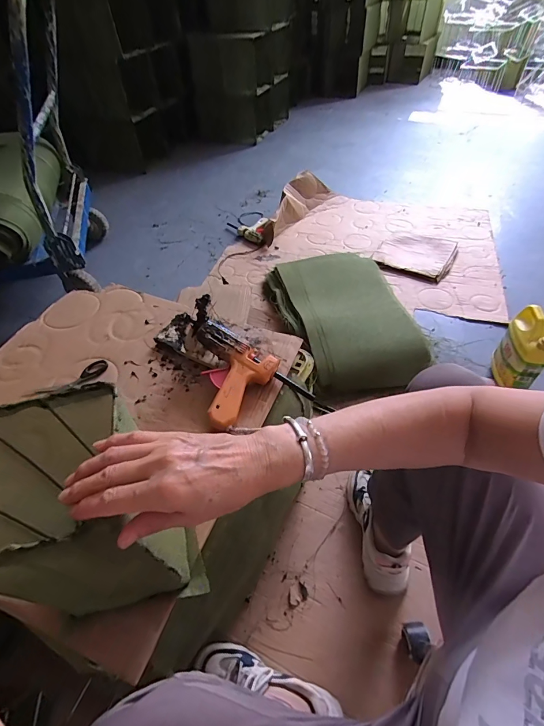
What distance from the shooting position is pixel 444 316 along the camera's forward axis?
1225 millimetres

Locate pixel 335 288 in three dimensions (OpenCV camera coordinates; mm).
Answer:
(215, -253, 1238)

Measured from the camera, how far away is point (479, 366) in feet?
3.554

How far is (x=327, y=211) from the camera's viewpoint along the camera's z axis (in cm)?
174.8

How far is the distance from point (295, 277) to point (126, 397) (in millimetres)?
794

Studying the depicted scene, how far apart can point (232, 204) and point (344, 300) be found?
3.365 feet

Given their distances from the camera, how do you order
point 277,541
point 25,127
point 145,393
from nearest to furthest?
point 145,393, point 277,541, point 25,127

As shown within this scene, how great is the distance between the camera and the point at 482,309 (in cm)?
123.7

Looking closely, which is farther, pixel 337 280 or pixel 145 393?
pixel 337 280

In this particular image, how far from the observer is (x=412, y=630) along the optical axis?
654 millimetres

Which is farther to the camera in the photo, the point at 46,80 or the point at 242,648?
the point at 46,80

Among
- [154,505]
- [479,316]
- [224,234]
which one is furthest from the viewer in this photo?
[224,234]

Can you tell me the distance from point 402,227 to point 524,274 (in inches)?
20.36

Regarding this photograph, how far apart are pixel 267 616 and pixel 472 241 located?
151.2 centimetres

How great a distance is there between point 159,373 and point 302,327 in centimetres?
52.1

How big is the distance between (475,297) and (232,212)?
3.872 feet

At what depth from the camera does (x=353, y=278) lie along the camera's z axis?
1.288 m

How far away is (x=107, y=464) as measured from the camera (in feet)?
0.921

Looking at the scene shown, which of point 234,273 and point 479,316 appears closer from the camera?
point 479,316

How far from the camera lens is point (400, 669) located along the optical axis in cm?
64.3

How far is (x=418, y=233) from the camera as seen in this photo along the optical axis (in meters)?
1.564

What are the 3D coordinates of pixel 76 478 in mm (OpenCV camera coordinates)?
(-154, 91, 290)

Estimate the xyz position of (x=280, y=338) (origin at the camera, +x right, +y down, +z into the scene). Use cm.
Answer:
(1.6, -4.8, 72.4)
